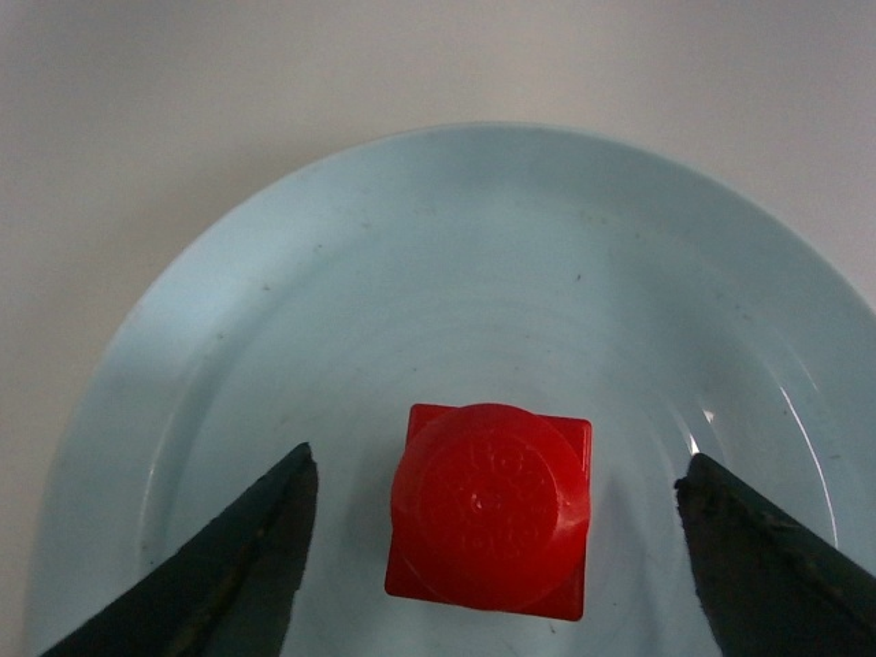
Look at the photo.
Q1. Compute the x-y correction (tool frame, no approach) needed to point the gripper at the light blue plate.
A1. right 0.6 inches / up 0.6 inches

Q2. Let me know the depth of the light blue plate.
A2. 5.5 inches

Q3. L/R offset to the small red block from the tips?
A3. left 0.1 inches

